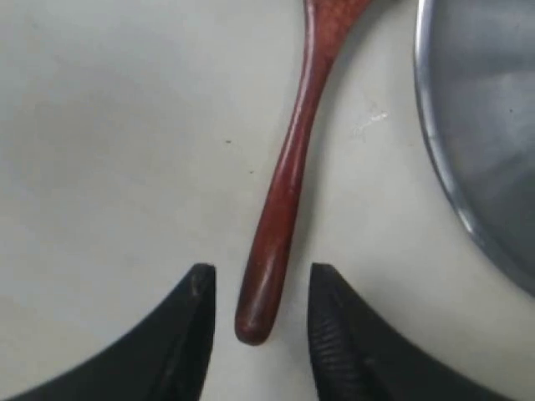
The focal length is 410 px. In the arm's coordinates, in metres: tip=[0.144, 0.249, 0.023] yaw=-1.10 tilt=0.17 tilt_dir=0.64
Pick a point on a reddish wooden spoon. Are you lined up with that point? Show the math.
Reddish wooden spoon: pixel (286, 188)
Going straight down, the gripper lands at: (265, 262)
Error right in the picture ≈ 0.006 m
Error up in the picture ≈ 0.026 m
Picture right, in the arm's axes = (cos(yaw), sin(yaw)) = (cos(-1.10), sin(-1.10)) = (0.454, -0.891)
Picture up, in the arm's axes = (-sin(yaw), cos(yaw)) = (0.891, 0.454)
Move = error right · picture right + error up · picture up = 0.006 · (0.454, -0.891) + 0.026 · (0.891, 0.454) = (0.026, 0.006) m
Goal = tip + move = (0.144, 0.249) + (0.026, 0.006) = (0.170, 0.255) m
Length of the move = √(0.026² + 0.006²) = 0.027 m
Lined up (within 0.02 m)? 0.027 ≥ 0.02, so no
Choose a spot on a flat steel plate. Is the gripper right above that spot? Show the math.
Flat steel plate: pixel (489, 109)
Going straight down, the gripper lands at: (265, 262)
Error right in the picture ≈ 0.075 m
Error up in the picture ≈ 0.054 m
Picture right, in the arm's axes = (cos(yaw), sin(yaw)) = (cos(-1.10), sin(-1.10)) = (0.454, -0.891)
Picture up, in the arm's axes = (-sin(yaw), cos(yaw)) = (0.891, 0.454)
Move = error right · picture right + error up · picture up = 0.075 · (0.454, -0.891) + 0.054 · (0.891, 0.454) = (0.082, -0.042) m
Goal = tip + move = (0.144, 0.249) + (0.082, -0.042) = (0.226, 0.207) m
Length of the move = √(0.082² + (-0.042)²) = 0.092 m
Lined up (within 0.02 m)? 0.092 ≥ 0.02, so no
